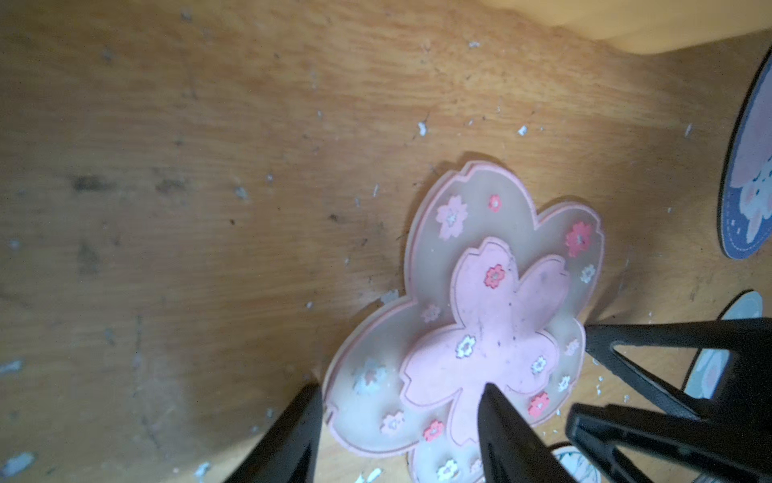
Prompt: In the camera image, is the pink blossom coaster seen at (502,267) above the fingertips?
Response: Yes

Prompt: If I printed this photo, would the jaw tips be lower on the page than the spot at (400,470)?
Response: No

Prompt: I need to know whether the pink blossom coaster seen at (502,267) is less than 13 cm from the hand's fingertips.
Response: Yes

